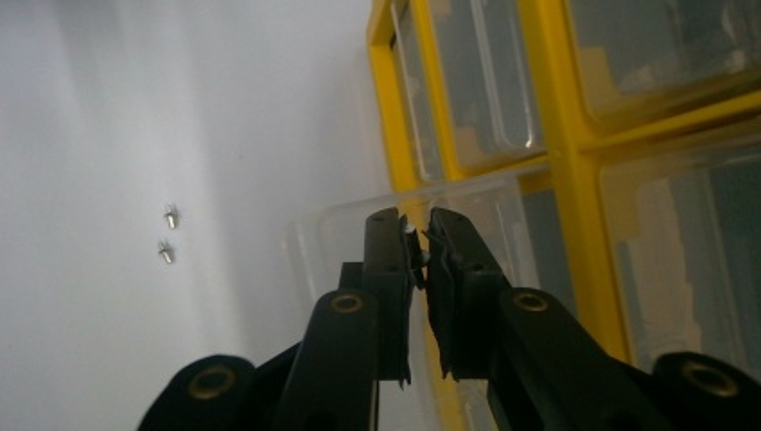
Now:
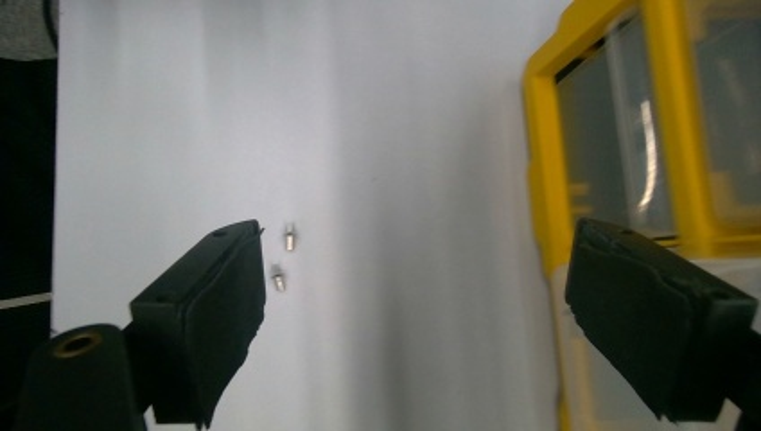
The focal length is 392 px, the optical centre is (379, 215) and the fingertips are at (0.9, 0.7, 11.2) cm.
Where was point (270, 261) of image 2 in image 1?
[155, 239]
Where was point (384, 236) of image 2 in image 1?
[256, 204]
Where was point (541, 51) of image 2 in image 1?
[368, 26]
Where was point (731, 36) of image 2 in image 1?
[463, 17]
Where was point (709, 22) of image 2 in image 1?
[453, 3]
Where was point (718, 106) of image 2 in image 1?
[453, 74]
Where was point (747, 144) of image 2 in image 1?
[473, 106]
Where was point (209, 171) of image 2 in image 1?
[88, 170]
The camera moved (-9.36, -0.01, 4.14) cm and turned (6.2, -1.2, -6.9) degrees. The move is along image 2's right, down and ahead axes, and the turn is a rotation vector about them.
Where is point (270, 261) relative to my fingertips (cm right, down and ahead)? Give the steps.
In image 1: (155, 239)
Lens distortion: small
With the camera's turn undone = (155, 239) rotated by (-6.2, 1.2, 6.9) degrees = (160, 255)
Disparity in x = 160 - 270 = -110 px
Pixels from centre = 160 - 379 = -219 px
Depth = (focal length · move right - pixels from centre · move ahead) / disparity = (392 · (-9.36) - (-219) · 4.14) / (-110) = (-3669.12 - (-906.66)) / (-110) = -2762.46 / (-110) = 25.1 cm
Right of the camera = (x - centre x) · depth / focal length = (270 - 379) · 25.1 / 392 = -7.0 cm
Down from the camera = (y - centre y) · depth / focal length = (261 - 215) · 25.1 / 392 = 2.9 cm
From the fingertips = (right, down, depth) - fingertips = (-7.0, 2.9, 25.1) - (0.9, 0.7, 11.2) = (-7.9, 2.2, 13.9) cm
Would closing now pinch that exact spot? no
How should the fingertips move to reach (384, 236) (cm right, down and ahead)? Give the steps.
In image 1: (256, 204)
Lens distortion: small
With the camera's turn undone = (256, 204) rotated by (-6.2, 1.2, 6.9) degrees = (265, 232)
Disparity in x = 265 - 384 = -119 px
Pixels from centre = 265 - 379 = -114 px
Depth = (focal length · move right - pixels from centre · move ahead) / disparity = (392 · (-9.36) - (-114) · 4.14) / (-119) = (-3669.12 - (-471.96)) / (-119) = -3197.16 / (-119) = 26.9 cm
Right of the camera = (x - centre x) · depth / focal length = (384 - 379) · 26.9 / 392 = 0.3 cm
Down from the camera = (y - centre y) · depth / focal length = (236 - 215) · 26.9 / 392 = 1.4 cm
From the fingertips = (right, down, depth) - fingertips = (0.3, 1.4, 26.9) - (0.9, 0.7, 11.2) = (-0.6, 0.7, 15.7) cm
Would closing now pinch that exact spot? no
